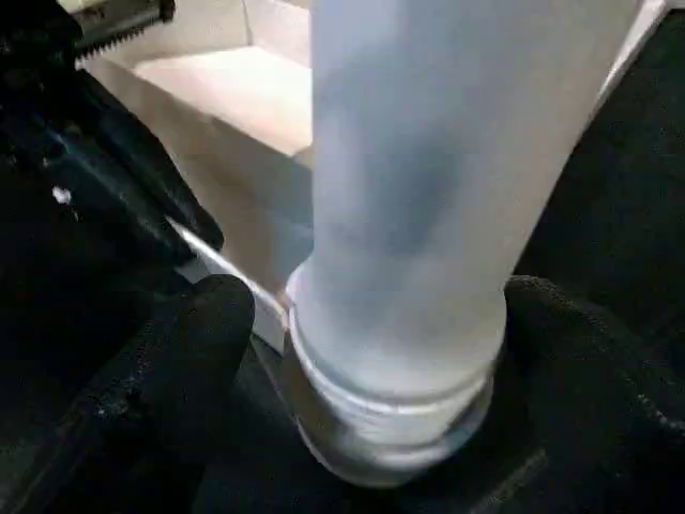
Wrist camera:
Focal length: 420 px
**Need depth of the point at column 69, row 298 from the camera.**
The distance between the camera and the point at column 69, row 298 comes out to 150 millimetres.

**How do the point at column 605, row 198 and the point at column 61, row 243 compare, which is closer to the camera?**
When the point at column 605, row 198 and the point at column 61, row 243 are compared by distance to the camera, the closer is the point at column 61, row 243.

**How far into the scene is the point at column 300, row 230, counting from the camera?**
The depth at the point at column 300, row 230 is 188 millimetres.

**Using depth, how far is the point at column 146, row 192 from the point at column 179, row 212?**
As the crow flies, the point at column 146, row 192 to the point at column 179, row 212 is 12 millimetres.

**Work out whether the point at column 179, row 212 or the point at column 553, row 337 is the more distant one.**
Between the point at column 179, row 212 and the point at column 553, row 337, the more distant from the lens is the point at column 179, row 212.

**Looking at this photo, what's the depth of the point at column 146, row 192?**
Seen from the camera, the point at column 146, row 192 lies at a depth of 139 millimetres.

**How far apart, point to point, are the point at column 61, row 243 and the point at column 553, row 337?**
The point at column 61, row 243 and the point at column 553, row 337 are 176 millimetres apart.

